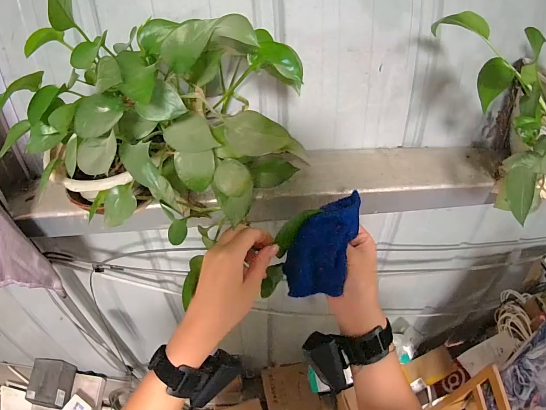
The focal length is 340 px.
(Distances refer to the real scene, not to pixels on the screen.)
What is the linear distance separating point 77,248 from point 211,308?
420mm

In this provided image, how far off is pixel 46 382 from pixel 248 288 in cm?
106.9

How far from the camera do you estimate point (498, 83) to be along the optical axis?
291 millimetres

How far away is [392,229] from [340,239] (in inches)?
14.08

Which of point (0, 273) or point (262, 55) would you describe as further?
point (0, 273)

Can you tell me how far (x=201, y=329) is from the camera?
0.988ft

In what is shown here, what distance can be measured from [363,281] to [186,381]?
0.202 metres

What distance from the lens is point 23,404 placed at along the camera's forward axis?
86.9 centimetres

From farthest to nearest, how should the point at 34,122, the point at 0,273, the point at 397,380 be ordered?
the point at 0,273
the point at 397,380
the point at 34,122

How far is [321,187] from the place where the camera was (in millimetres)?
439

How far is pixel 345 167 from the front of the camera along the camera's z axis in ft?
1.541

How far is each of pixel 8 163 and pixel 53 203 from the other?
0.157 meters

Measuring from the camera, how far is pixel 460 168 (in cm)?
47.8

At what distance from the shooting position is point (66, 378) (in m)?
0.927

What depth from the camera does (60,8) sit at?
165 mm

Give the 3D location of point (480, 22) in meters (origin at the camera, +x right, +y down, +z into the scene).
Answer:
(0.232, -0.196, 0.283)

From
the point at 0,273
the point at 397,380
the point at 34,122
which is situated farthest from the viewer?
the point at 0,273

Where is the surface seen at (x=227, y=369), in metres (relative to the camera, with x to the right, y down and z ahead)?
(-0.046, 0.178, 0.341)

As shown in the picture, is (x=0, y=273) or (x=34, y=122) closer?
(x=34, y=122)

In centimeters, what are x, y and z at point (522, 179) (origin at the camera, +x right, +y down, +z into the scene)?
(27.1, -3.0, 29.7)

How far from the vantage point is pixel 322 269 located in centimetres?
34.3

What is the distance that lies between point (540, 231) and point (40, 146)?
114.1 cm
